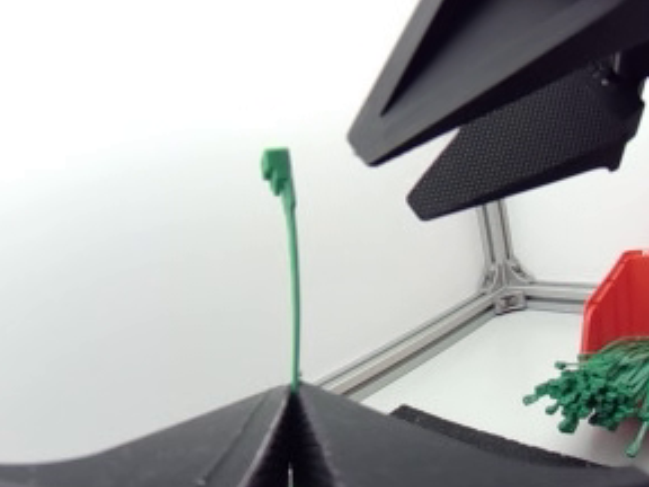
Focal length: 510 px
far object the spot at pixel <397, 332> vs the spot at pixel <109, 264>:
The spot at pixel <397, 332>.
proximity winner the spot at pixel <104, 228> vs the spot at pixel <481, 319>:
The spot at pixel <104, 228>.
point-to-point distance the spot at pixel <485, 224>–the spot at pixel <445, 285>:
137 mm.
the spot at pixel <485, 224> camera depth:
867 mm.
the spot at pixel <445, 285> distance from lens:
829 mm.
